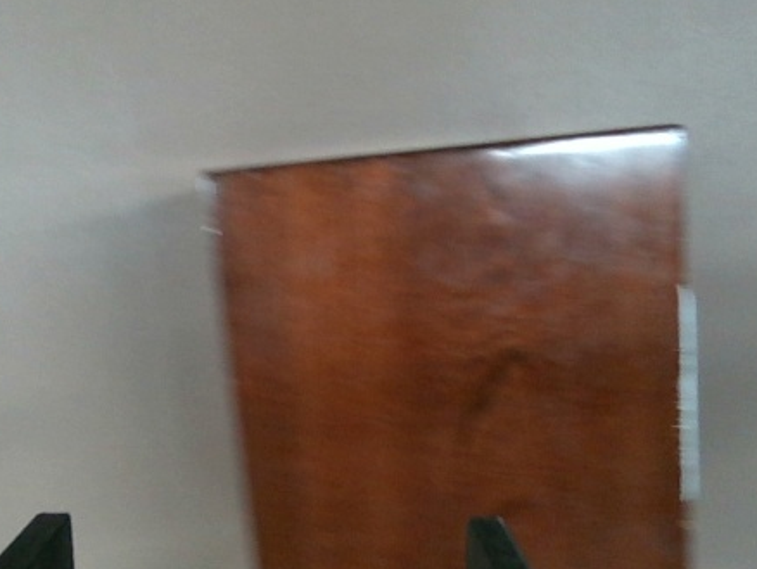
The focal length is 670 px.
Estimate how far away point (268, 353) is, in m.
0.366
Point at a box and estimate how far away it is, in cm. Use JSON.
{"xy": [462, 415], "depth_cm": 37.6}
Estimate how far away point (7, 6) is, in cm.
53.2
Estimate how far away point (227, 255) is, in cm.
35.7
